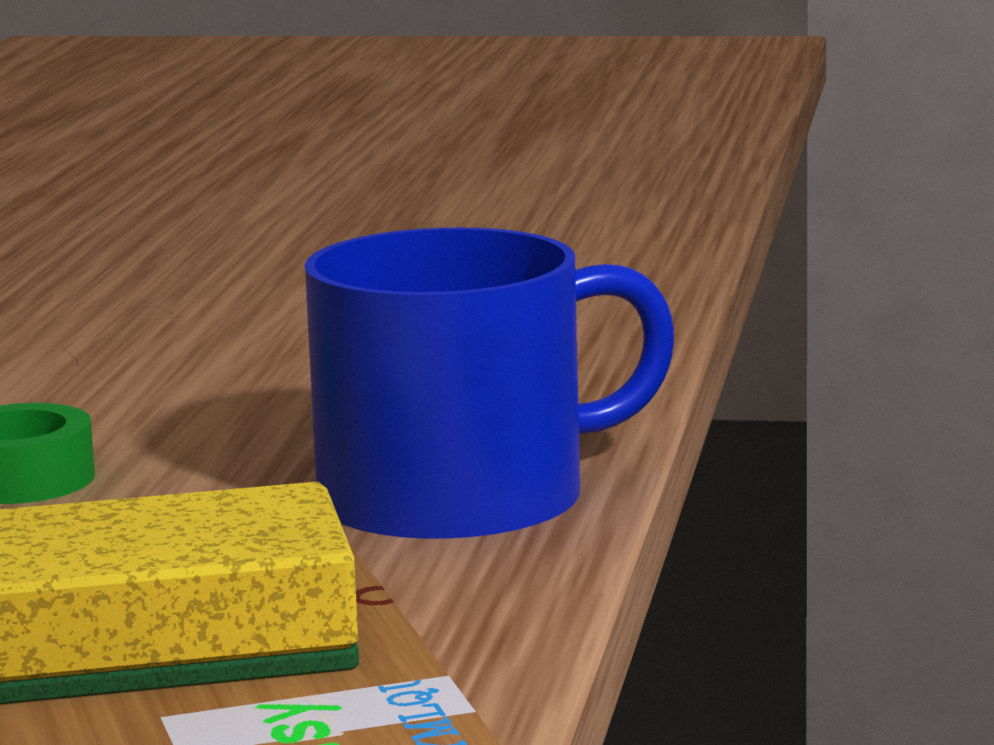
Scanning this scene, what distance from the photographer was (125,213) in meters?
1.28

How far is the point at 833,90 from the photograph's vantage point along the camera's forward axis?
92.25 inches

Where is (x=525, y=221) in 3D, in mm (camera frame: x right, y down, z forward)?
(13, -67, 1246)

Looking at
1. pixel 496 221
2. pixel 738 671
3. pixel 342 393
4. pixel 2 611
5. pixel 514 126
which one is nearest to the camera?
pixel 2 611

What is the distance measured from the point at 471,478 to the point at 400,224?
411 mm

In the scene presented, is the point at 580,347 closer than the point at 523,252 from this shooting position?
No

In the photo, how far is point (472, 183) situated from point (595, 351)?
0.962 ft

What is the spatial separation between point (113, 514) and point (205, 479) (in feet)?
0.44

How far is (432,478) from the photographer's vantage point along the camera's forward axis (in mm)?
849

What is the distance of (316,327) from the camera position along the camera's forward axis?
0.86 meters

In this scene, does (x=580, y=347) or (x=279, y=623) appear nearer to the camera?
(x=279, y=623)

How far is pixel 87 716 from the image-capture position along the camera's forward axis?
729 millimetres

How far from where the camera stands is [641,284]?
0.90m

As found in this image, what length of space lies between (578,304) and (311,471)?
0.22 m

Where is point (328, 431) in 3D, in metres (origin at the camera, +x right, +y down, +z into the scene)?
(-0.052, 0.018, 0.865)

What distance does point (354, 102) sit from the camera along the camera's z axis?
1.52 m

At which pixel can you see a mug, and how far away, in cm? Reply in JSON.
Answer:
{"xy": [460, 377], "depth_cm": 84.0}

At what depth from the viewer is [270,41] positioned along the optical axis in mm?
1714
